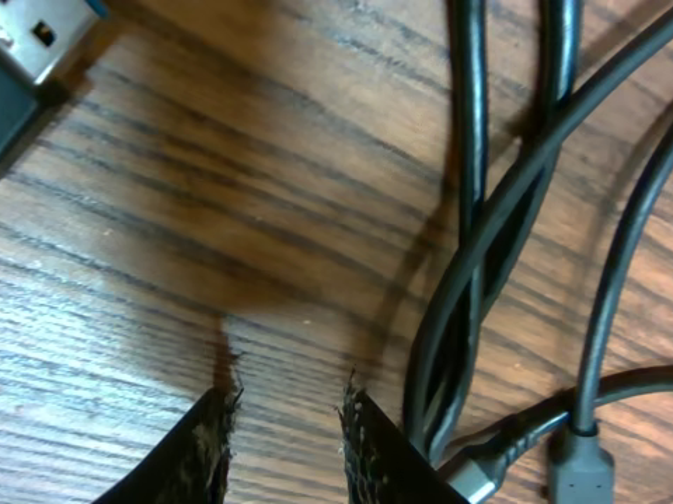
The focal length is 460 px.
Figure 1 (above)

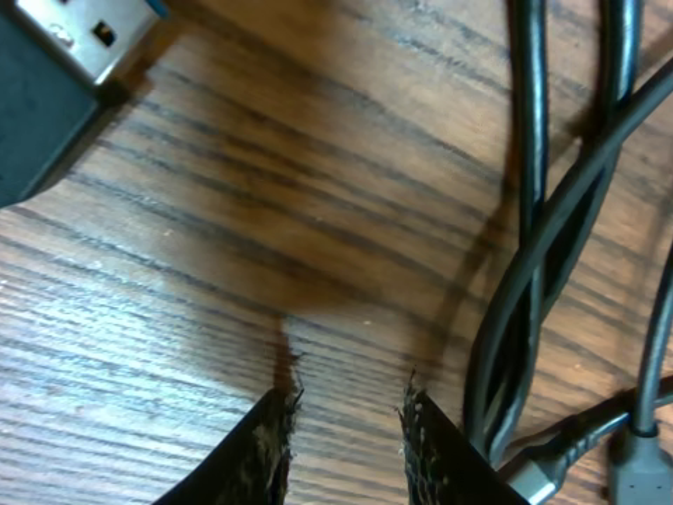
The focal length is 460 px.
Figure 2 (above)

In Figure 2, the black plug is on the right.
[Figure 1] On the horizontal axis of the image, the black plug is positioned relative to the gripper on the right.
